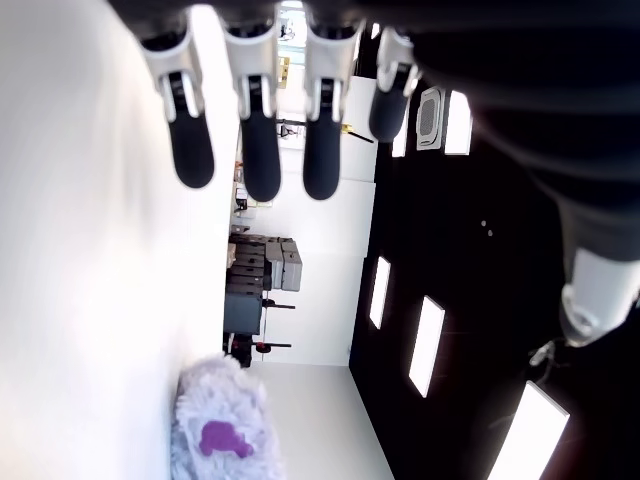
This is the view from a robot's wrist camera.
> Looking at this photo, what's the depth of the spot at pixel (81, 406) in m? No need to be exact. Return JSON.
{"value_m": 0.09}
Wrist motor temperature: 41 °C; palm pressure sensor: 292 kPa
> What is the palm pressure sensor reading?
292 kPa
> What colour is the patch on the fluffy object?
The patch is purple.
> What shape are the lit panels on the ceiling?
The lit ceiling panels are rectangular.
> Tell me the distance from the camera to the white table at (90, 301). Measure in m. No need to be exact. Return JSON.
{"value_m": 0.10}
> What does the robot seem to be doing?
It seems to be holding its open hand above a white surface near a fluffy object, perhaps to pick it up.
